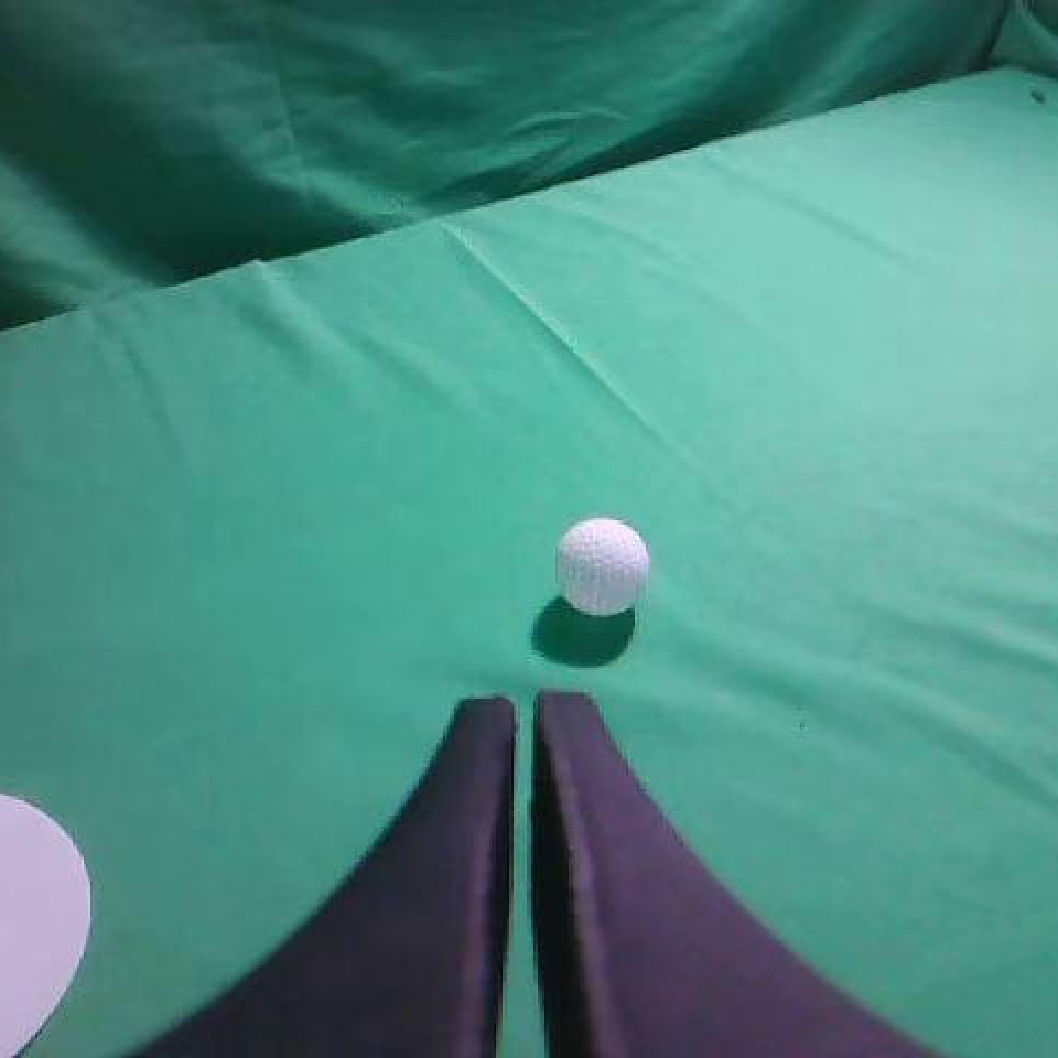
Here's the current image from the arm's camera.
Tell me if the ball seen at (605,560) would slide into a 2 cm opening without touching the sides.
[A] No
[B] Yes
[A]
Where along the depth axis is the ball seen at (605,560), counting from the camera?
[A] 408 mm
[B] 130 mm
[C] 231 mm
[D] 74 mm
[A]
